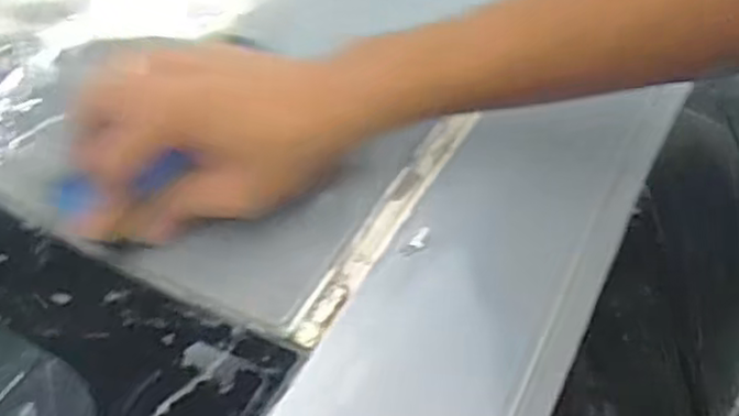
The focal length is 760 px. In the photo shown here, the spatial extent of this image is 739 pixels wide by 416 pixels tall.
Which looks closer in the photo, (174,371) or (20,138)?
(174,371)

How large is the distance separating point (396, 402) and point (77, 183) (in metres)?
0.198

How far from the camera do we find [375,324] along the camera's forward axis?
0.401 metres

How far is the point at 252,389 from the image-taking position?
0.389 meters

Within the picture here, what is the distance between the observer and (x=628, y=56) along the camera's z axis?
348 millimetres

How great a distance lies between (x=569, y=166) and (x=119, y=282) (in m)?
0.273

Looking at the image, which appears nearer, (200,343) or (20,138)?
(200,343)

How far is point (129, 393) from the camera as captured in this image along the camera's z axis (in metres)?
0.393

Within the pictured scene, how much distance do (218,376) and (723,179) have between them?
0.832 metres

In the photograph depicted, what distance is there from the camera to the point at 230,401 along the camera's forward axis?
0.388 metres

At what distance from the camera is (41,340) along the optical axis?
0.408 metres

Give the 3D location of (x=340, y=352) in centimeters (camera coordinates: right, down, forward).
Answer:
(-1.3, 7.1, 39.2)

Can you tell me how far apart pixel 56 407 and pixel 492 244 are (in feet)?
0.777

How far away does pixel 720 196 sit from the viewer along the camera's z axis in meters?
1.006

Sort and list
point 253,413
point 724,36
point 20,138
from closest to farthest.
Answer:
point 724,36, point 253,413, point 20,138

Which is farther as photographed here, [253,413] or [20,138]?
[20,138]

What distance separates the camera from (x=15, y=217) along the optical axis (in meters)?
0.442

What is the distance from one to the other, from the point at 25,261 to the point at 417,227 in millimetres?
210

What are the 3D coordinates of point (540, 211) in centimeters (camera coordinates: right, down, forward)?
(10.7, 0.2, 46.5)

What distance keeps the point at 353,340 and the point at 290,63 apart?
0.143 m

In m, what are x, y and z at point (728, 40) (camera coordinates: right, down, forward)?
(0.169, -0.079, 0.336)

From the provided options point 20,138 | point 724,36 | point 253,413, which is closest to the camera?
point 724,36

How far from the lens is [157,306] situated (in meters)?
0.409
